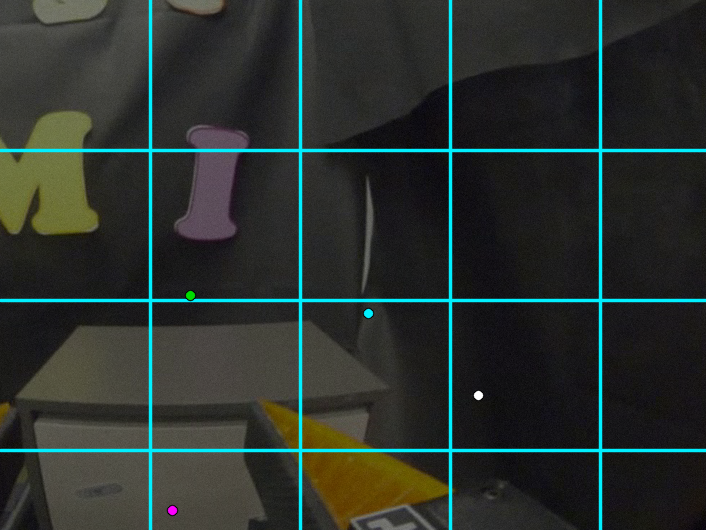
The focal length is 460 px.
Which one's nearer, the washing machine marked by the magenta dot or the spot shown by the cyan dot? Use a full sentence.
Comparing how far the washing machine marked by the magenta dot and the spot shown by the cyan dot are from the camera, the nearer is the washing machine marked by the magenta dot.

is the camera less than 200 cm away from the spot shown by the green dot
Yes.

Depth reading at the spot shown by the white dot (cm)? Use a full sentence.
The spot shown by the white dot is at a depth of 77.8 cm.

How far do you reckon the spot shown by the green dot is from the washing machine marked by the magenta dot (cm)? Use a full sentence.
The washing machine marked by the magenta dot lies at a distance from the spot shown by the green dot of about 68.0 cm.

